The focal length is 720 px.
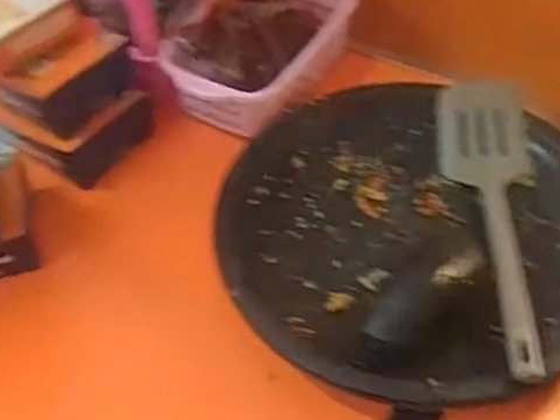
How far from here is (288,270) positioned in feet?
2.086

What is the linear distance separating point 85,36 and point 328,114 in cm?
25.8

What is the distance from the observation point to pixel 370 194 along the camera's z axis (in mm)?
693

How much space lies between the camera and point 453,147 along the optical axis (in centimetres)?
71.9

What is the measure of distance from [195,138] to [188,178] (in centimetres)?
4.2

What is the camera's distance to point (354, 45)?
913mm

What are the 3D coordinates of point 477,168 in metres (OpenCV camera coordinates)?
(0.191, -0.040, 0.713)

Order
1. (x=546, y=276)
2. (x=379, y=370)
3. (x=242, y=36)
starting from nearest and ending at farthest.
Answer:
(x=379, y=370), (x=546, y=276), (x=242, y=36)

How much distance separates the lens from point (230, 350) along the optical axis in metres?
0.703

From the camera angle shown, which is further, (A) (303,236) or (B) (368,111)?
(B) (368,111)

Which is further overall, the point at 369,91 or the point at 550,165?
the point at 369,91

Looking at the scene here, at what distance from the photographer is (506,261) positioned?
0.593 metres

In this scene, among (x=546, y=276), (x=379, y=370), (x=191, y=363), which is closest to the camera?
(x=379, y=370)

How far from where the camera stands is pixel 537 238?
2.073 feet

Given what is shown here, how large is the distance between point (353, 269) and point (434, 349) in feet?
0.397

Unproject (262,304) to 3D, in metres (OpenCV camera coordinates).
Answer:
(-0.015, 0.079, 0.606)

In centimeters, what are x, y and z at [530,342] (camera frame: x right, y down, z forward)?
(18.5, 9.8, 54.3)

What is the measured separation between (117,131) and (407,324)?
1.212ft

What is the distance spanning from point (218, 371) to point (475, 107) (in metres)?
0.358

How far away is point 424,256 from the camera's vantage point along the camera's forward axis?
0.557 metres

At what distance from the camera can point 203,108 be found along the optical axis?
74.4 cm

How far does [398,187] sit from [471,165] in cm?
7.5

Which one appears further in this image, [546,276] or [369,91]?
[369,91]
